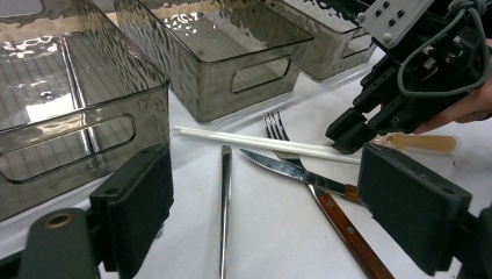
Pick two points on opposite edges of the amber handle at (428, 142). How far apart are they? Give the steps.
Actual size: about 8.4 cm
Endpoints: (390, 141), (457, 144)
Size in the image = sqrt((457 - 390)^2 + (144 - 141)^2) = 67 px
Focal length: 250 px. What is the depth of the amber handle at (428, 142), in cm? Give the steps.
Distance from the camera = focal length * actual size / size in the image = 250 * 8.4 / 67 = 31.3 cm
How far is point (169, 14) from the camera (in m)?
0.433
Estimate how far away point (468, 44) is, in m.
0.180
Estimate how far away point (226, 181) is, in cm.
22.5
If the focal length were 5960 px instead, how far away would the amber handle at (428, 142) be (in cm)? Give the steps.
Distance from the camera = focal length * actual size / size in the image = 5960 * 8.4 / 67 = 747.2 cm
